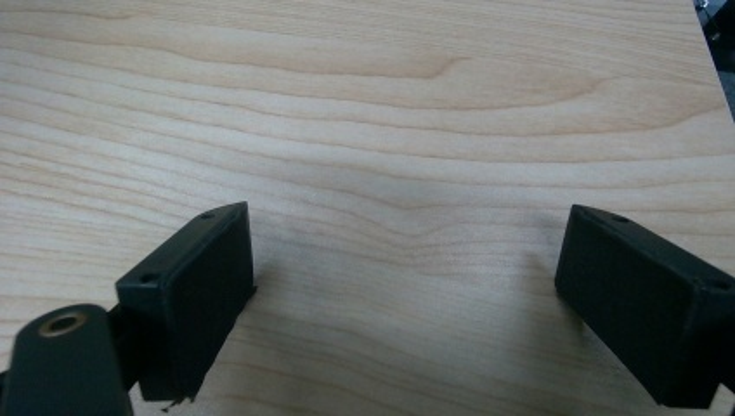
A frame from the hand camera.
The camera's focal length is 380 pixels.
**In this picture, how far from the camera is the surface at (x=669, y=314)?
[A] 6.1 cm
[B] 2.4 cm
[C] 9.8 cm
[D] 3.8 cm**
A

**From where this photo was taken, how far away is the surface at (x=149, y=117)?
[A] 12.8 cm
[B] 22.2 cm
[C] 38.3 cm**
A

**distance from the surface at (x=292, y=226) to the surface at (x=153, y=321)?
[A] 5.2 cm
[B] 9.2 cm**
A

